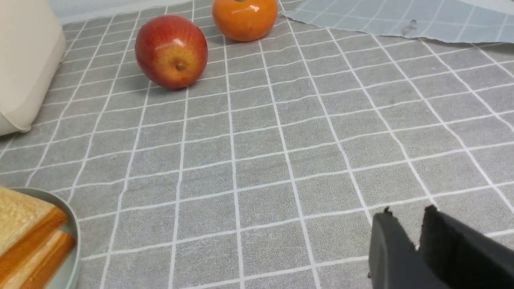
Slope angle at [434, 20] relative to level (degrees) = 3
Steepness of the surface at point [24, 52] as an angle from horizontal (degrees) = 89
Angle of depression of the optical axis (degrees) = 40
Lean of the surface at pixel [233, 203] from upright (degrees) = 90
